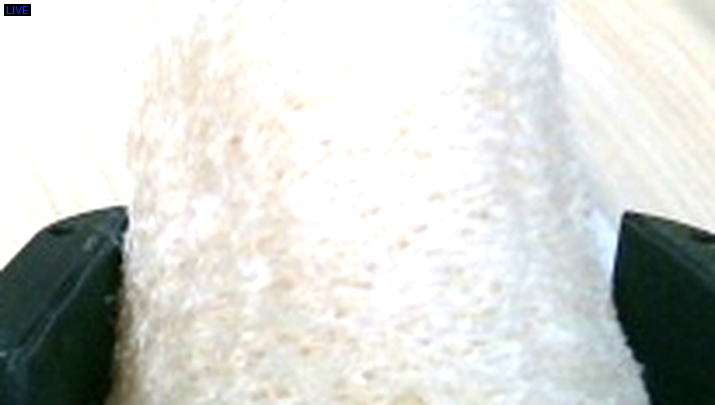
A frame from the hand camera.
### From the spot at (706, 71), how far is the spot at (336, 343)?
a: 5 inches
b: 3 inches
a

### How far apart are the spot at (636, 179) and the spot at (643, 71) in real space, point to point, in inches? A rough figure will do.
1 inch

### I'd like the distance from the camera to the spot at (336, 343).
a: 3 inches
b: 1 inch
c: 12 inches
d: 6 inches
a

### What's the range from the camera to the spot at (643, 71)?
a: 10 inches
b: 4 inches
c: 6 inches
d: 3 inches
c

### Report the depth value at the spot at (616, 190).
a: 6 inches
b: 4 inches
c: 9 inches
a

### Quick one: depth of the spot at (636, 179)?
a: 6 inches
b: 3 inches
a

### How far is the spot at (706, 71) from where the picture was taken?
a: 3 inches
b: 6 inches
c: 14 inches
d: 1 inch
b

